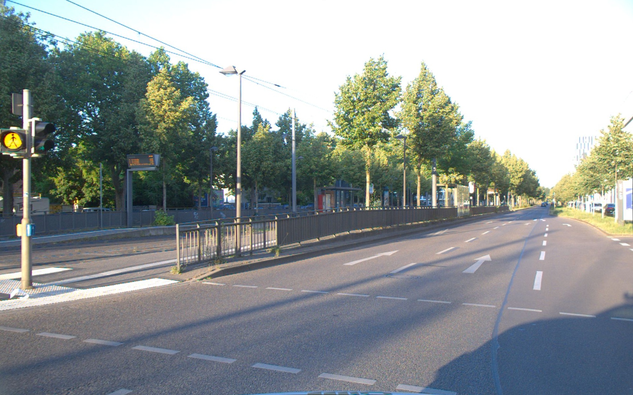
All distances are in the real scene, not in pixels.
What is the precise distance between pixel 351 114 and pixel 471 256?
10.0m

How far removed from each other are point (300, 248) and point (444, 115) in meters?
19.9

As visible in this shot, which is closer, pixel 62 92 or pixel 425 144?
pixel 425 144

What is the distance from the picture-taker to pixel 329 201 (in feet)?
165

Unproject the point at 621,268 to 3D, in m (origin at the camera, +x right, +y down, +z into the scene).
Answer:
(7.64, 1.80, 13.57)

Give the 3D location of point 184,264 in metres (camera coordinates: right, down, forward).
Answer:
(-2.82, 1.38, 10.94)

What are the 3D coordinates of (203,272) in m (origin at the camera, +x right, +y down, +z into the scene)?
(-2.44, 1.54, 11.02)

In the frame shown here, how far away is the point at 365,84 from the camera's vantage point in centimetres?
2353

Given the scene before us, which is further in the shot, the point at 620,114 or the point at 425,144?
the point at 620,114

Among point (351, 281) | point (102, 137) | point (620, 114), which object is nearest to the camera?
point (351, 281)

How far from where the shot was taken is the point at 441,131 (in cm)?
3228

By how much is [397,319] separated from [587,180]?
46.6 m

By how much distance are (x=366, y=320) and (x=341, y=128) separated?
60.0ft

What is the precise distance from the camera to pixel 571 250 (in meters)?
18.3

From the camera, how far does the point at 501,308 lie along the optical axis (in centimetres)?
792

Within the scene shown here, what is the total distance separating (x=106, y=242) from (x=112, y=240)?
1092mm

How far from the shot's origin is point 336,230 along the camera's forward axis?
1888 centimetres

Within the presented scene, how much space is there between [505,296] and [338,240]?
9.76 metres

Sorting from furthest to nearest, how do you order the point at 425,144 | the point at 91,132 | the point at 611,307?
1. the point at 91,132
2. the point at 425,144
3. the point at 611,307

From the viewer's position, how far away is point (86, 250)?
16606 mm

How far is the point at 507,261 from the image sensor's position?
14.8 m

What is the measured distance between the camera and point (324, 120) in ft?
78.8

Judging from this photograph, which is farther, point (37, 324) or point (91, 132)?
point (91, 132)
